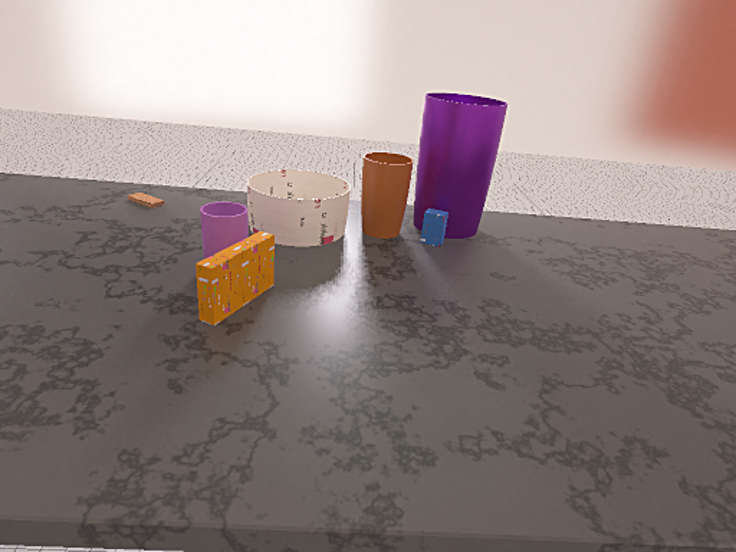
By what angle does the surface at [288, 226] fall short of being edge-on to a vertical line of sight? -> ~3 degrees
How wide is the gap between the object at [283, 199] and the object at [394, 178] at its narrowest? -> ~0.019 metres
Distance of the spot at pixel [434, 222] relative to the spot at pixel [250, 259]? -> ~0.333 metres
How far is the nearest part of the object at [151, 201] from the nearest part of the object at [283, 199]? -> ~0.166 metres
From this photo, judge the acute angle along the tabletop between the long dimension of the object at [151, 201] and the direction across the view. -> ~31 degrees
